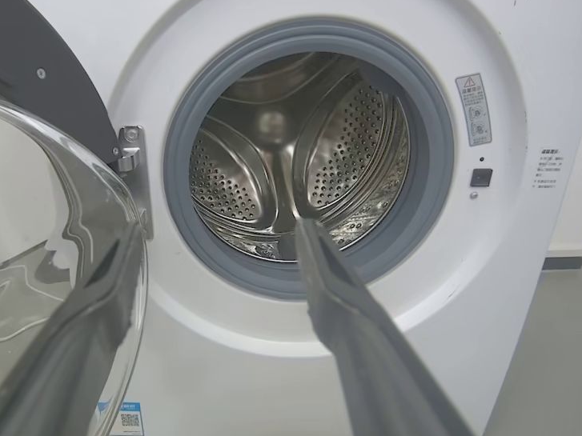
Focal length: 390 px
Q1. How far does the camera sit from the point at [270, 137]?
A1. 83.2 centimeters.

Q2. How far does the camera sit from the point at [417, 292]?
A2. 55.7 centimeters.

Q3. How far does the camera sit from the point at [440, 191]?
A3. 50.8 centimeters.

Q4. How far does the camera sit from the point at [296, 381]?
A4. 57.5 centimeters.

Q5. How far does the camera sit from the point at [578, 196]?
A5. 122.9 centimeters.

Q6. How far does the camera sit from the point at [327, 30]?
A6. 41.5 centimeters.

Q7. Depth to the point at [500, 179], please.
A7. 50.7 centimeters.

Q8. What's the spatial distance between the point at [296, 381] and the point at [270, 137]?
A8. 48.5 centimeters.

